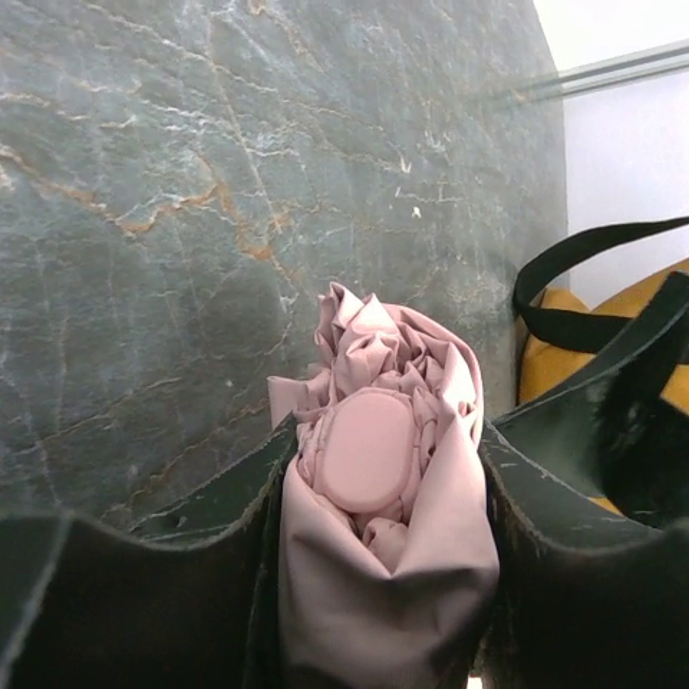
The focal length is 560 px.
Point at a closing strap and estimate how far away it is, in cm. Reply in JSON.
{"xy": [572, 330], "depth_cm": 44.0}
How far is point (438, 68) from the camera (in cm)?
34.1
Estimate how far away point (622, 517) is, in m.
0.078
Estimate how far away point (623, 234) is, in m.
0.498
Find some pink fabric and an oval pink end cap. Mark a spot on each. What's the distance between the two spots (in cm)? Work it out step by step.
Pink fabric: pixel (386, 582), depth ≈ 8.2 cm
Oval pink end cap: pixel (365, 460), depth ≈ 10.1 cm
Difference in the image plane ≈ 1.5 cm
Depth difference = 10.1 - 8.2 = 1.9 cm
Straight-line distance = sqrt(difference in the image plane^2 + depth difference^2) = sqrt(1.5^2 + 1.9^2) = 2.4 cm
